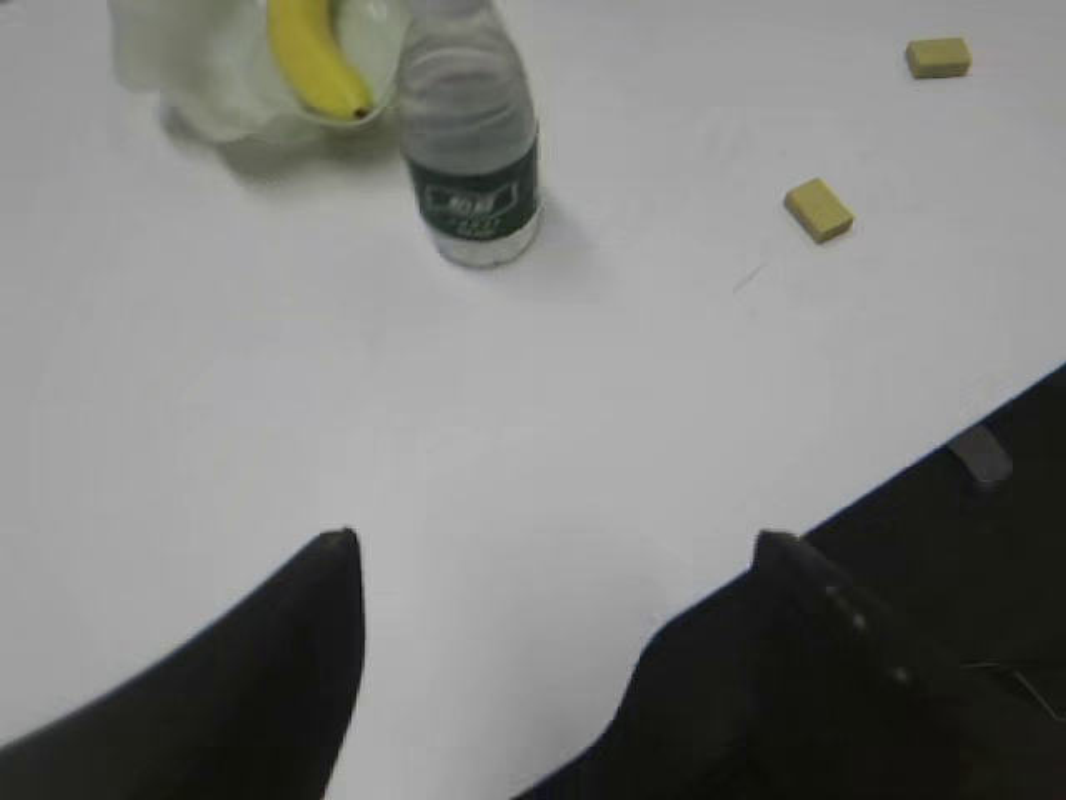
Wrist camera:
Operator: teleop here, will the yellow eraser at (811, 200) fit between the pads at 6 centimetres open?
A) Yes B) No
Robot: A) Yes
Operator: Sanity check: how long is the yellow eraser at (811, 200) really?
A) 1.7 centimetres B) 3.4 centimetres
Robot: B) 3.4 centimetres
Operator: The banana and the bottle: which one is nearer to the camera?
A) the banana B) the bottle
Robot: B) the bottle
